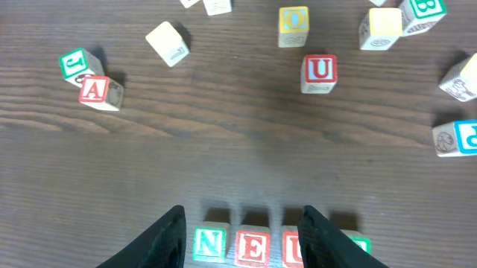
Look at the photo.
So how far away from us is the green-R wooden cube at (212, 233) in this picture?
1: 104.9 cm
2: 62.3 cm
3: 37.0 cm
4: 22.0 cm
4
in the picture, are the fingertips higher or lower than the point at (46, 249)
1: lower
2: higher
2
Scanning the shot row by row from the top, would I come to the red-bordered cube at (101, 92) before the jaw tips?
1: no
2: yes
2
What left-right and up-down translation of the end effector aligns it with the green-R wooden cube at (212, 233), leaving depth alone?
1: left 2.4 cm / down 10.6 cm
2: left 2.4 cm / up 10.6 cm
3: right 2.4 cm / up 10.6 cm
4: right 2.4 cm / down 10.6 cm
1
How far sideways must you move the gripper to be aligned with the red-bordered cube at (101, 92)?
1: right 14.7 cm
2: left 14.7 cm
2
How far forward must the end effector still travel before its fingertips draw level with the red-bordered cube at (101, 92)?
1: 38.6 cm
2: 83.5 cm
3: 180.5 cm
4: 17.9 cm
4
